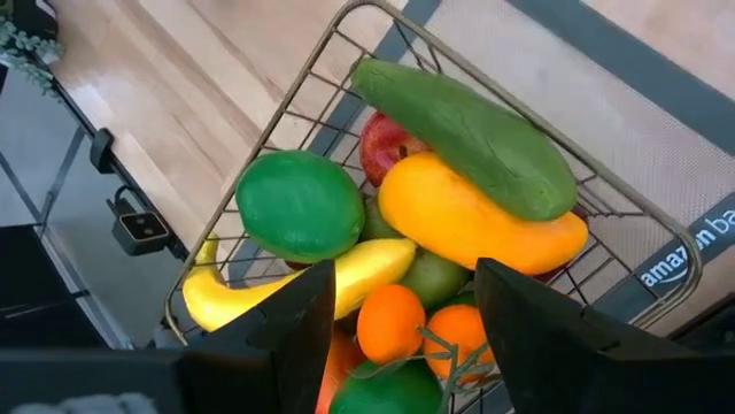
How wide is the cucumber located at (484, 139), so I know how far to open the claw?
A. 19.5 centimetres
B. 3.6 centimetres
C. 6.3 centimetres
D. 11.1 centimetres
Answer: B
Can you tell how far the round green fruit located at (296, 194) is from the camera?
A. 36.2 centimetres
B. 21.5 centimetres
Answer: B
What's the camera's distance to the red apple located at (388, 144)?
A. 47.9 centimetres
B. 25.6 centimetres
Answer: B
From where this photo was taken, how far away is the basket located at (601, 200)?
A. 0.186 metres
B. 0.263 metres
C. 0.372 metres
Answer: B
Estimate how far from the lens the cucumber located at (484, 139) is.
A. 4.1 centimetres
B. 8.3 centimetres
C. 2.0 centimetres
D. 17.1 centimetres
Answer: D
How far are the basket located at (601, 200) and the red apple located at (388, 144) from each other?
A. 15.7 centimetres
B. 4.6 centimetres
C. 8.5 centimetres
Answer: A
